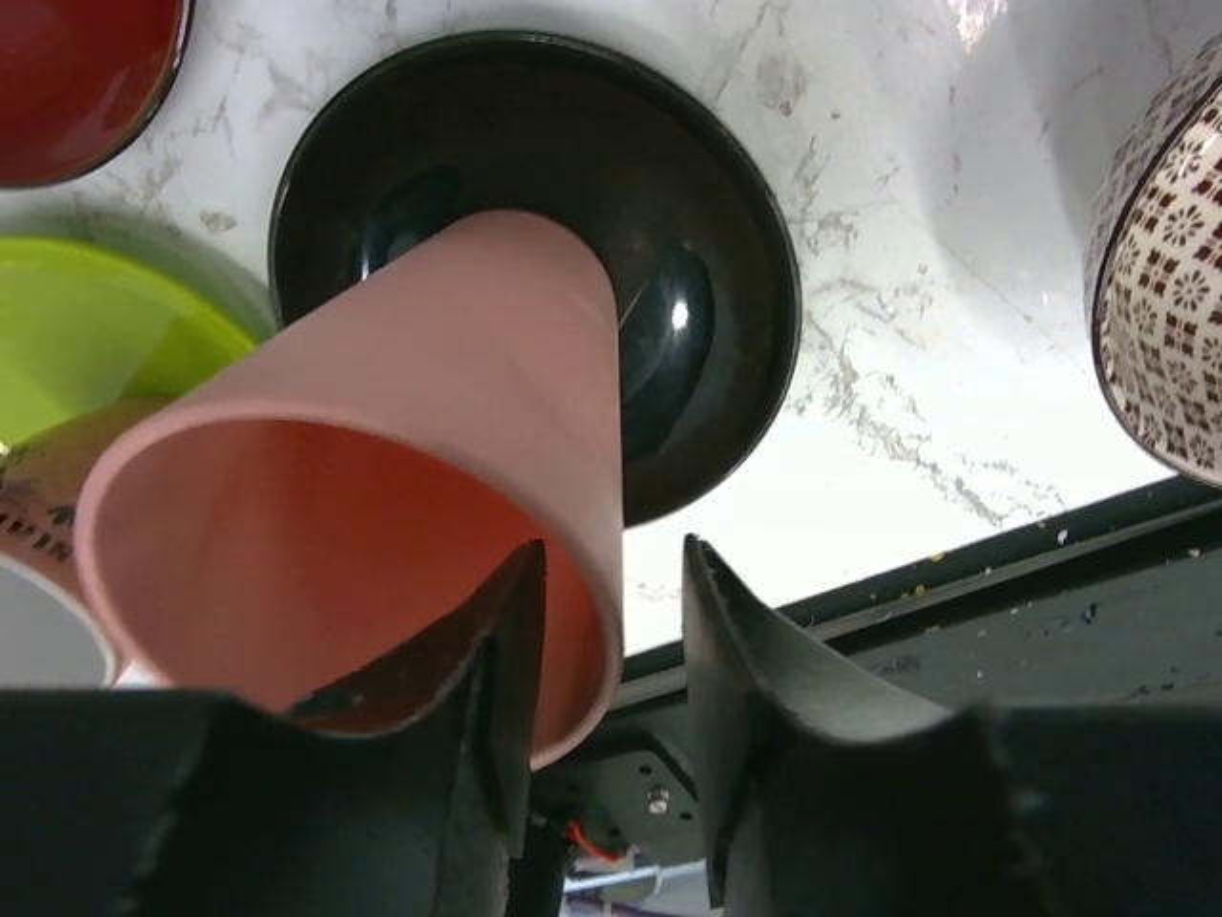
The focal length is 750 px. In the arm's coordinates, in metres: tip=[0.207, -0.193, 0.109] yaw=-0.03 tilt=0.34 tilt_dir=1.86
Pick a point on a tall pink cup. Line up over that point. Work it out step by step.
Tall pink cup: at (291, 520)
Where the gripper would land: (613, 555)
Offset right in the image ≈ -0.072 m
Offset up in the image ≈ -0.001 m
Image right, in the arm's axes = (cos(yaw), sin(yaw)) = (cos(-0.03), sin(-0.03)) = (1.000, -0.030)
Image up, in the arm's axes = (-sin(yaw), cos(yaw)) = (0.030, 1.000)
Move = offset right × image right + offset up × image up = -0.072 × (1.000, -0.030) + (-0.001) × (0.030, 1.000) = (-0.072, 0.001) m
Target = tip + move = (0.207, -0.193) + (-0.072, 0.001) = (0.135, -0.192) m
Distance to move = √((-0.072)² + 0.001²) = 0.072 m
Lined up before moving (within 0.02 m)? 0.072 ≥ 0.02, so no
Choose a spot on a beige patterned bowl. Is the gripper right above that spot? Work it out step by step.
Beige patterned bowl: at (1156, 228)
Where the gripper would land: (613, 555)
Offset right in the image ≈ 0.127 m
Offset up in the image ≈ 0.046 m
Image right, in the arm's axes = (cos(yaw), sin(yaw)) = (cos(-0.03), sin(-0.03)) = (1.000, -0.030)
Image up, in the arm's axes = (-sin(yaw), cos(yaw)) = (0.030, 1.000)
Move = offset right × image right + offset up × image up = 0.127 × (1.000, -0.030) + 0.046 × (0.030, 1.000) = (0.128, 0.042) m
Target = tip + move = (0.207, -0.193) + (0.128, 0.042) = (0.335, -0.151) m
Distance to move = √(0.128² + 0.042²) = 0.135 m
Lined up (within 0.02 m)? 0.135 ≥ 0.02, so no
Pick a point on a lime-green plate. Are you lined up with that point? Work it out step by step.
Lime-green plate: at (100, 329)
Where the gripper would land: (613, 555)
Offset right in the image ≈ -0.178 m
Offset up in the image ≈ 0.006 m
Image right, in the arm's axes = (cos(yaw), sin(yaw)) = (cos(-0.03), sin(-0.03)) = (1.000, -0.030)
Image up, in the arm's axes = (-sin(yaw), cos(yaw)) = (0.030, 1.000)
Move = offset right × image right + offset up × image up = -0.178 × (1.000, -0.030) + 0.006 × (0.030, 1.000) = (-0.178, 0.011) m
Target = tip + move = (0.207, -0.193) + (-0.178, 0.011) = (0.029, -0.182) m
Distance to move = √((-0.178)² + 0.011²) = 0.178 m
Lined up (within 0.02 m)? 0.178 ≥ 0.02, so no
